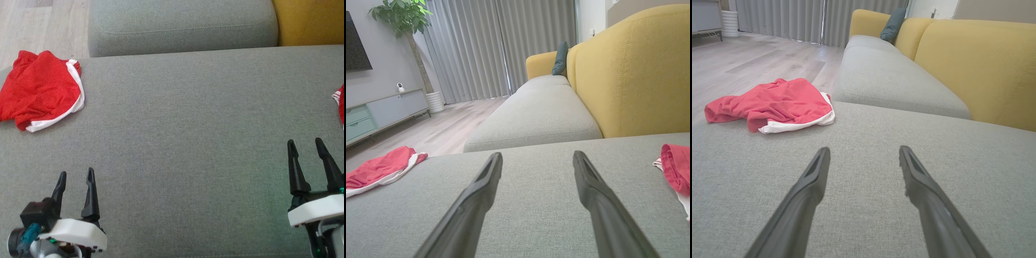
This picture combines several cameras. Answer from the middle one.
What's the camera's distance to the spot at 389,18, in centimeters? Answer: 292 centimeters.
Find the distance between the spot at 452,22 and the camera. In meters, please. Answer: 3.68 meters.
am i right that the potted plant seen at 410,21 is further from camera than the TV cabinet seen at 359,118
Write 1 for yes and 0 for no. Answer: 1
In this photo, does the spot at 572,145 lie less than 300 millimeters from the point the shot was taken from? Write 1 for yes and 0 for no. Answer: 0
